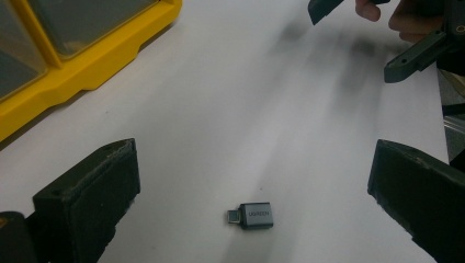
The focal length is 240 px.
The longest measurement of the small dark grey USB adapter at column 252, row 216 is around 0.03 m.
